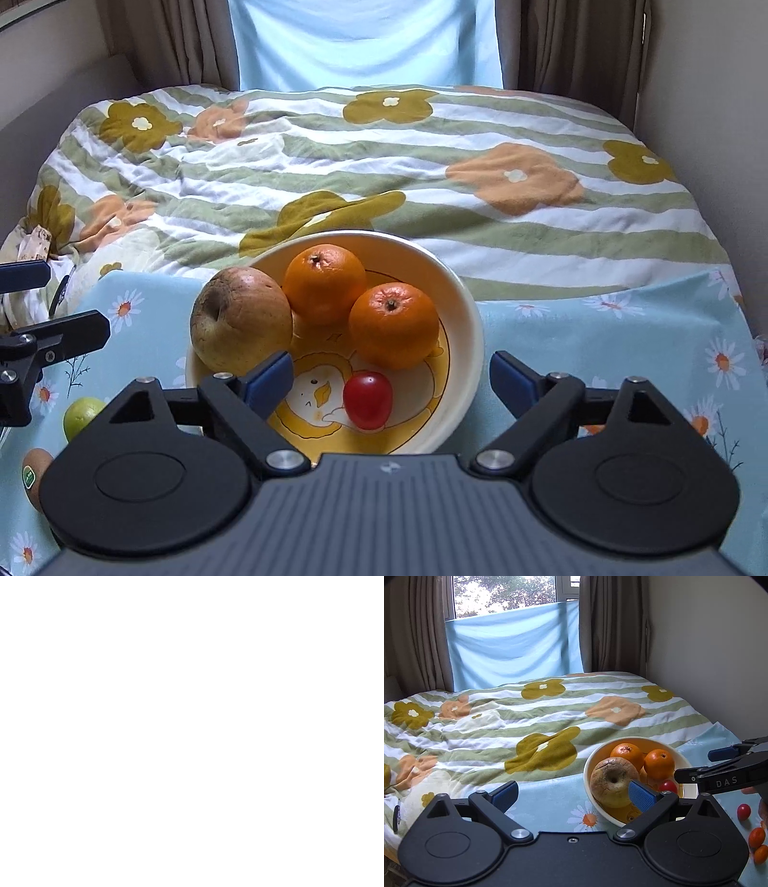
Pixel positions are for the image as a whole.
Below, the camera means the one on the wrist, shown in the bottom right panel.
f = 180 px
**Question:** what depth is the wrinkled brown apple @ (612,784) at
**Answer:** Somewhere near 23.0 centimeters.

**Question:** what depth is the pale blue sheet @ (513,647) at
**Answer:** Somewhere near 125.3 centimeters.

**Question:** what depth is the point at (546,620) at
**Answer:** Somewhere near 118.6 centimeters.

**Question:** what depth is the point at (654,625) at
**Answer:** Somewhere near 108.8 centimeters.

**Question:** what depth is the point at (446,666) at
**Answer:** Somewhere near 108.6 centimeters.

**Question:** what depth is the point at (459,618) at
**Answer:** Somewhere near 95.1 centimeters.

